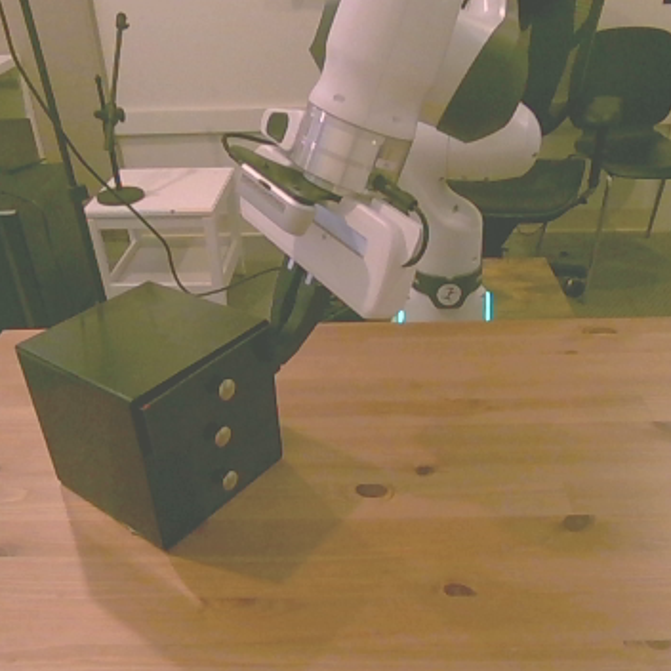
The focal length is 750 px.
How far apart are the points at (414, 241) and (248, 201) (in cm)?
19.2
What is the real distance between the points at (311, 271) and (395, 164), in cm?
10.7
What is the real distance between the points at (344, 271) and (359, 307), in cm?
3.3
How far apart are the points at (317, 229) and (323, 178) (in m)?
0.049
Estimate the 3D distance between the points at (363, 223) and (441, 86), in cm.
14.4
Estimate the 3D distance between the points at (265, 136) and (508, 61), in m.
0.204
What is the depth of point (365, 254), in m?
0.557
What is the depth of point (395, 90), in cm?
53.0
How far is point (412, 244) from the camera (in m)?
0.540
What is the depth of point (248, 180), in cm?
65.6
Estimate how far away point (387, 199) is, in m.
0.553
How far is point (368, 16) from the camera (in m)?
0.509
